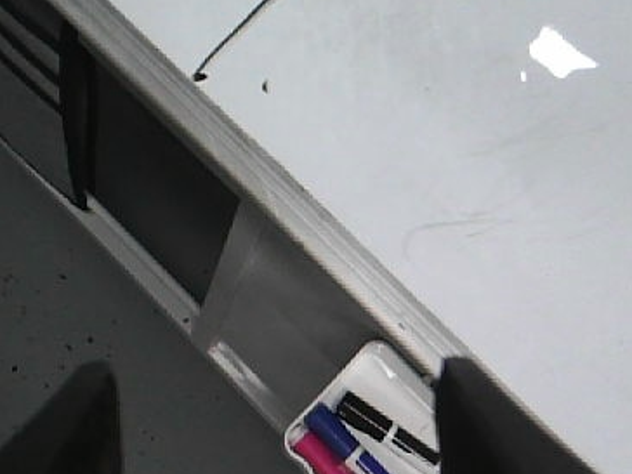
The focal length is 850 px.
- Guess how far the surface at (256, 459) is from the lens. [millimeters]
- 1148 mm
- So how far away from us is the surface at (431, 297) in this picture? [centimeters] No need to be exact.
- 36 cm
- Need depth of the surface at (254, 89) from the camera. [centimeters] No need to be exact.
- 36 cm
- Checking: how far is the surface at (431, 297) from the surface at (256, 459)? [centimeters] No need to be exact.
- 85 cm
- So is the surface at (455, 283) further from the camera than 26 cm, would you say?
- Yes
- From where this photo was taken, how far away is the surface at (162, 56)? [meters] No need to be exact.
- 0.37 m
